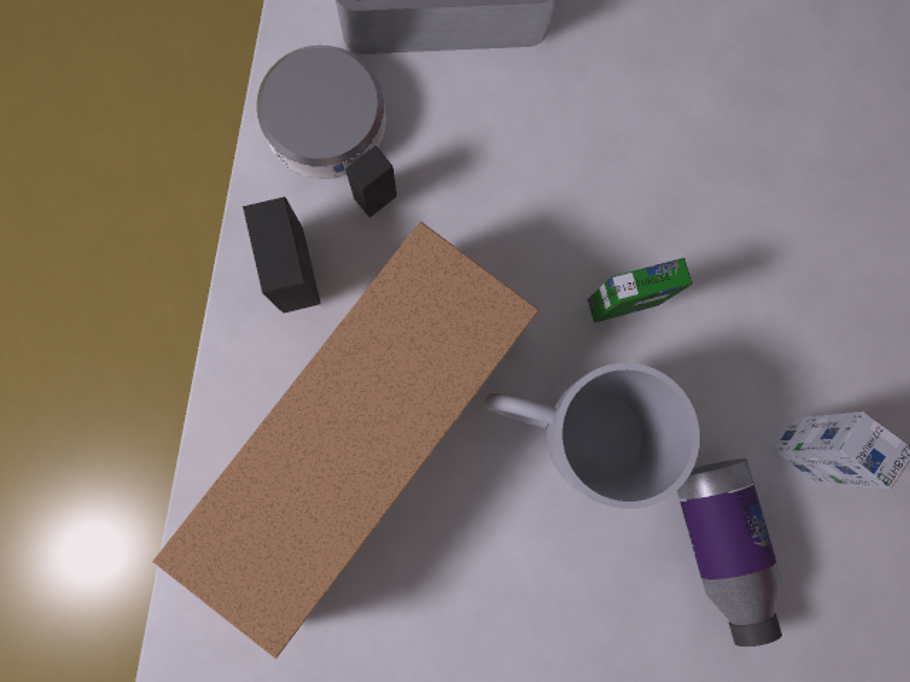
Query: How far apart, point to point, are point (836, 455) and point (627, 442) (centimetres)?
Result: 13.3
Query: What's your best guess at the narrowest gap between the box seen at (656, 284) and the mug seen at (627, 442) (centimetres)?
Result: 3.7
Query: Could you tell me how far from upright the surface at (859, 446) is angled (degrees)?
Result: 90
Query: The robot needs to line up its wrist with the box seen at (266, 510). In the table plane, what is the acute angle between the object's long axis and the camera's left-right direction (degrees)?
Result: 53
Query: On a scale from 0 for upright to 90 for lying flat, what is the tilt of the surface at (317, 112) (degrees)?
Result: 90
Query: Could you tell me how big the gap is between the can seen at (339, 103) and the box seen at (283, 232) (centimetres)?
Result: 3.6
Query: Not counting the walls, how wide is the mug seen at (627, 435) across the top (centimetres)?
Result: 7.5
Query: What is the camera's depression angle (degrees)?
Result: 83
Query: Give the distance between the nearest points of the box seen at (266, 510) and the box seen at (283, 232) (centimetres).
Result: 3.4
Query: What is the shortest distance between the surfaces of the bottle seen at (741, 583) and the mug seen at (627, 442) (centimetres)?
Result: 1.5
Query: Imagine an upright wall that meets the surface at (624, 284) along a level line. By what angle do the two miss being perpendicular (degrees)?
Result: 0
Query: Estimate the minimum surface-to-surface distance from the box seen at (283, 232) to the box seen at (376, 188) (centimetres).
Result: 4.1
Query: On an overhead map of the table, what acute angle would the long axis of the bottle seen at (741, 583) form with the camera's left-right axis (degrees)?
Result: 76
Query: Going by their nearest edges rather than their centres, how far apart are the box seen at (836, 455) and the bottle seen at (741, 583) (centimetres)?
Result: 2.9
